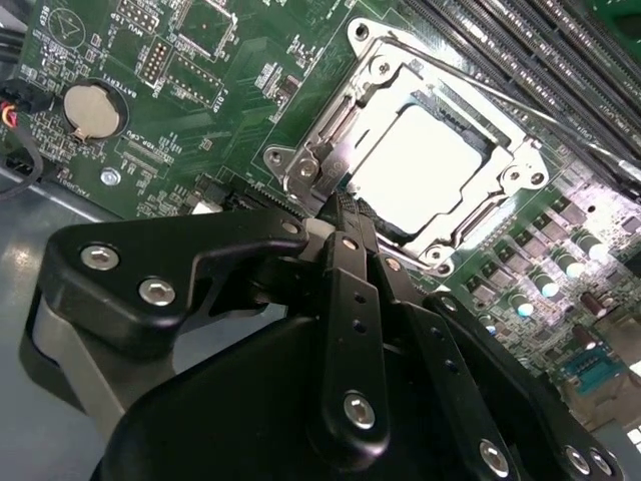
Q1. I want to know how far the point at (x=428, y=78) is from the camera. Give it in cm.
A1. 14.3 cm

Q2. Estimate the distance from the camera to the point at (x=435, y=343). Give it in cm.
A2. 8.9 cm

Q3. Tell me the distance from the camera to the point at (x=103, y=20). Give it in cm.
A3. 13.6 cm

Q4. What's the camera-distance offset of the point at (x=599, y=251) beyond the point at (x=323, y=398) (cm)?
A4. 11.1 cm

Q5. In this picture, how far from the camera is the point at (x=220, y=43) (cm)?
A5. 14.0 cm

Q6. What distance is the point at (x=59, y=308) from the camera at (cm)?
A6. 6.7 cm

